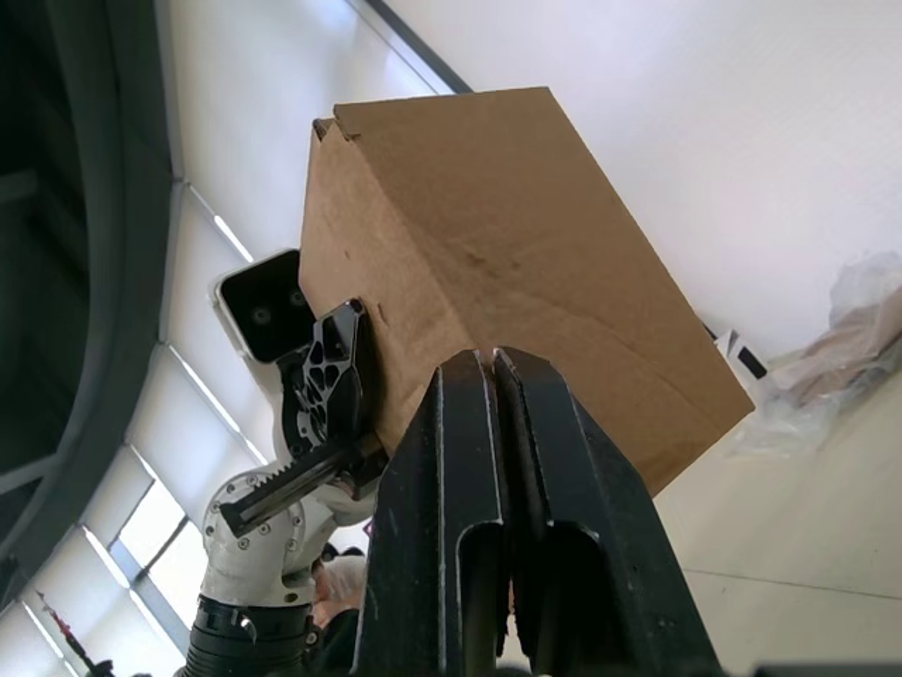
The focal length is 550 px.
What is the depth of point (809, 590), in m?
0.405
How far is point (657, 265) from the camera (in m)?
0.139
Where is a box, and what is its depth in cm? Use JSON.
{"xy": [481, 241], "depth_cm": 12.3}
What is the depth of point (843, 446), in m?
0.499
